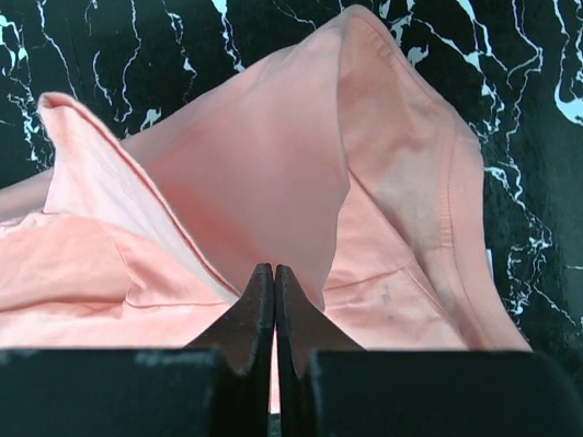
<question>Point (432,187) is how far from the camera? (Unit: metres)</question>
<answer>Seen from the camera, point (432,187) lies at a depth of 0.28 m.</answer>
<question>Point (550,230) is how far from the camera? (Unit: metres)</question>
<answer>Seen from the camera, point (550,230) lies at a depth of 0.27 m.</answer>
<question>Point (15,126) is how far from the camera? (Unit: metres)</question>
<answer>Seen from the camera, point (15,126) lies at a depth of 0.35 m.</answer>
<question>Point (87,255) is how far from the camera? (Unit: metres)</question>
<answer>Seen from the camera, point (87,255) lies at a depth of 0.35 m.</answer>
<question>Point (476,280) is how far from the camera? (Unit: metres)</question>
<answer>Seen from the camera, point (476,280) lies at a depth of 0.28 m.</answer>
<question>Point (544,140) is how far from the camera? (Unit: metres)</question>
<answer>Seen from the camera, point (544,140) lies at a depth of 0.26 m.</answer>
